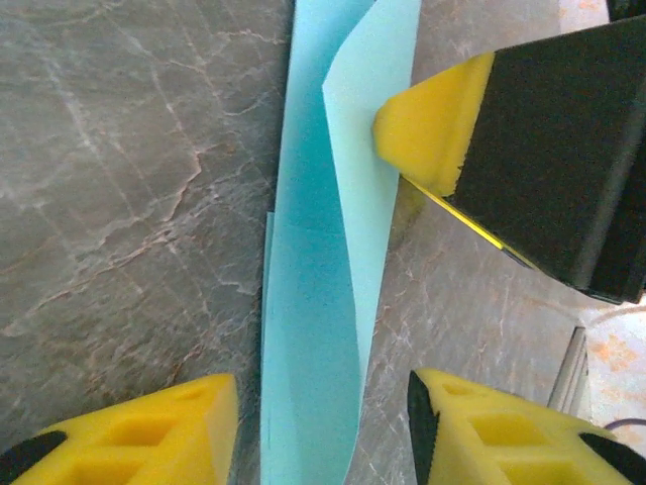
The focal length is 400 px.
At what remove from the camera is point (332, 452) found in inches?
5.20

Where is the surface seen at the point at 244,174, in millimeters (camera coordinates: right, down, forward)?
(-21, -20, 112)

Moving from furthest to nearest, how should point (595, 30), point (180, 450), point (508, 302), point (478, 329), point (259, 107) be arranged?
point (508, 302)
point (478, 329)
point (259, 107)
point (595, 30)
point (180, 450)

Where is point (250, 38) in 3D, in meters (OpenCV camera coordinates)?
(-0.020, -0.059, 0.114)

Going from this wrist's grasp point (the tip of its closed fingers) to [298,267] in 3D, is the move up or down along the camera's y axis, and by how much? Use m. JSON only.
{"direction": "up", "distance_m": 0.027}

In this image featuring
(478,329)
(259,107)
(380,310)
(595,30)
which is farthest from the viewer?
(478,329)

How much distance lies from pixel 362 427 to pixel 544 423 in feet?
0.334

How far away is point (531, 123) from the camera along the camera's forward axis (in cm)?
8.8

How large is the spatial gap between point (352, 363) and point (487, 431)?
68 millimetres

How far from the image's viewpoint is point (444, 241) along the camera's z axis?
216mm

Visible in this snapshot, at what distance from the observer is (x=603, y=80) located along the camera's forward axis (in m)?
0.082

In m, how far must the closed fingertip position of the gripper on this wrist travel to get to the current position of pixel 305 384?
0.034

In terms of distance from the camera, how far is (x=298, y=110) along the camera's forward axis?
12.6cm

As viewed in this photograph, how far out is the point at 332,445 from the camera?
0.433 ft

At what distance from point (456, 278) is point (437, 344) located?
0.042 m

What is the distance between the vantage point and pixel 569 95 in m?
0.085

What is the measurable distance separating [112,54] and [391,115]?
0.073 m

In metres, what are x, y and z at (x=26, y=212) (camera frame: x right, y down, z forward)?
(-0.054, -0.006, 0.073)

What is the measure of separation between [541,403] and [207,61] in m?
0.431

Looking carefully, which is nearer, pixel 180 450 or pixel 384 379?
pixel 180 450

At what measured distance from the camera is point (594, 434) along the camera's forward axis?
0.061 m

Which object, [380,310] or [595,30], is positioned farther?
[380,310]

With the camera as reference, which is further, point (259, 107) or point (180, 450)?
point (259, 107)

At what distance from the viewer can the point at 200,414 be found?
7.1cm

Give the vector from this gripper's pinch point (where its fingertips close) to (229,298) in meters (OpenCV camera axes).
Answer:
(-0.025, -0.020, 0.014)

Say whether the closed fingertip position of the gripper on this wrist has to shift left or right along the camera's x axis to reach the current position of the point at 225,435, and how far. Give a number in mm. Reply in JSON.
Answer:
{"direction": "left", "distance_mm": 21}

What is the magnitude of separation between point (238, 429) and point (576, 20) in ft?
2.137
